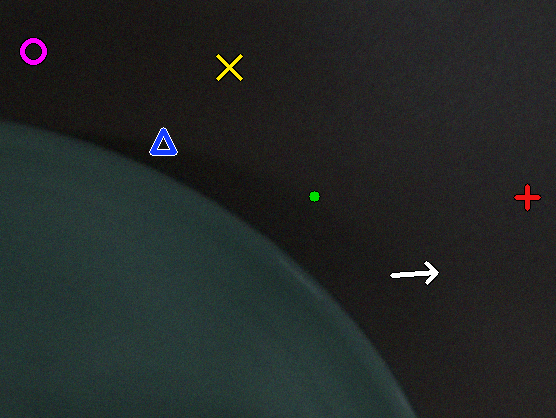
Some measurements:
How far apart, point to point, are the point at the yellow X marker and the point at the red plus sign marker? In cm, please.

roughly 6.1cm

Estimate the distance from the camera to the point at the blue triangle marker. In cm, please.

roughly 14.6cm

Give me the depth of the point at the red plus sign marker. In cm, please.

roughly 15.4cm

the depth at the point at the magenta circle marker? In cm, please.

roughly 14.1cm

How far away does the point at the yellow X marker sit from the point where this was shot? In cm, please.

roughly 14.4cm

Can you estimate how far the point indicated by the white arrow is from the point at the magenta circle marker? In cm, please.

roughly 8.8cm

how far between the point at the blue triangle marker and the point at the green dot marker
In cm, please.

roughly 3.0cm

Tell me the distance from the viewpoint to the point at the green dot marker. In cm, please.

roughly 15.1cm

